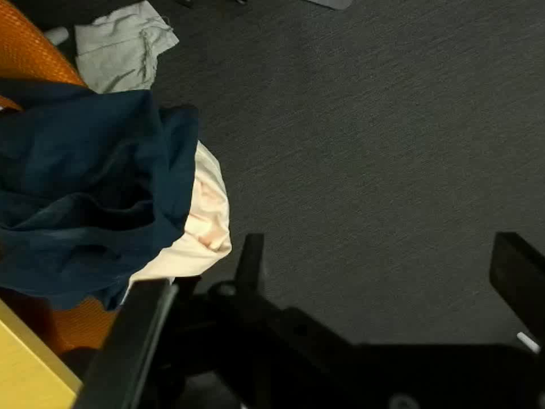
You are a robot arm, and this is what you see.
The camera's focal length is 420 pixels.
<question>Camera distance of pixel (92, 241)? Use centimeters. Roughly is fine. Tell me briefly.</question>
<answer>In this image, the depth of pixel (92, 241) is roughly 40 centimeters.</answer>
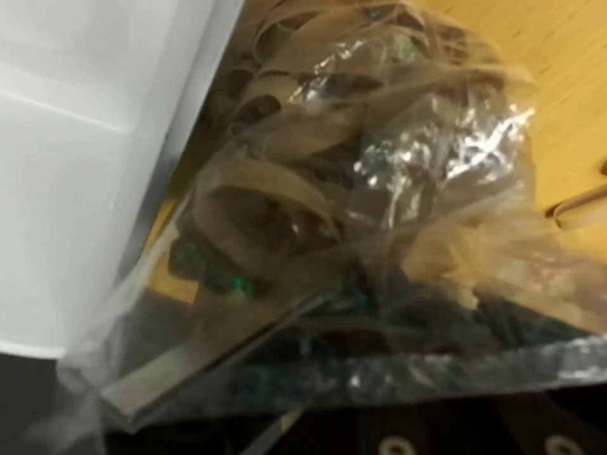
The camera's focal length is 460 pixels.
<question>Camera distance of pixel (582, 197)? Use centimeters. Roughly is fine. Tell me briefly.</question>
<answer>In this image, the depth of pixel (582, 197) is roughly 36 centimeters.</answer>
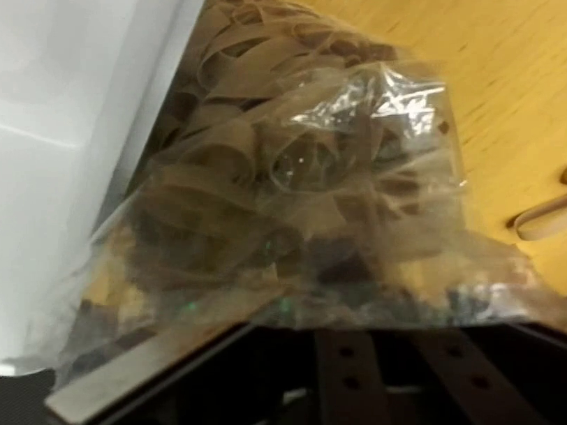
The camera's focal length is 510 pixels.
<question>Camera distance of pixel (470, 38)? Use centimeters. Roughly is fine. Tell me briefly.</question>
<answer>In this image, the depth of pixel (470, 38) is roughly 30 centimeters.</answer>
